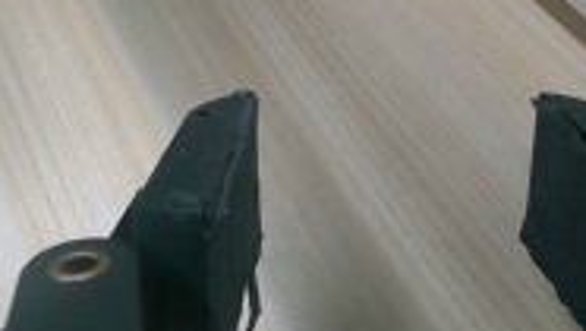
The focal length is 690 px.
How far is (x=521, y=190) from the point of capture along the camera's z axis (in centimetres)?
14.0

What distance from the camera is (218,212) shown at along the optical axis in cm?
7.4

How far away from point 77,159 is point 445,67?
86mm

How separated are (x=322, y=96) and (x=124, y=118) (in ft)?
0.152

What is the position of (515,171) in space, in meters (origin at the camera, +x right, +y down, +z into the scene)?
(0.047, 0.001, 0.142)

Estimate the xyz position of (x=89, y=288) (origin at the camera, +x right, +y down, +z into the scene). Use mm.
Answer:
(-19, 11, 67)

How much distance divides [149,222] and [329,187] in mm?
78

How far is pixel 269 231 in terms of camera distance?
14.3 cm

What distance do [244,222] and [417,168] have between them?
69 mm

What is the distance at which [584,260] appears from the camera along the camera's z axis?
0.081 m

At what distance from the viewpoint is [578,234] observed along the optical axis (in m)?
0.081

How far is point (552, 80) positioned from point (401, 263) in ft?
0.182

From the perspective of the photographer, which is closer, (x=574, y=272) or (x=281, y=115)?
(x=574, y=272)

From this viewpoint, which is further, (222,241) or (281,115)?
(281,115)

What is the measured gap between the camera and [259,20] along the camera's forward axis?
16.9cm

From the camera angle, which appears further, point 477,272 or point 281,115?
point 281,115

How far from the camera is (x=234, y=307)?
0.272 ft

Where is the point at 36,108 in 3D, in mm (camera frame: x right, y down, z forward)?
(-60, -14, 165)

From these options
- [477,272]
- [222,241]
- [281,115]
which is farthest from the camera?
[281,115]

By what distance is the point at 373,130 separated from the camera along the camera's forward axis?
5.94 inches

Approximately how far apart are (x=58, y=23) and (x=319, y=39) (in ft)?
0.224

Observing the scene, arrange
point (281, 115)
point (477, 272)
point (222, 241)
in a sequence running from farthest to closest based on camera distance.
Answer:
point (281, 115) > point (477, 272) > point (222, 241)

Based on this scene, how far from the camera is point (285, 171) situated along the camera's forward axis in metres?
0.149
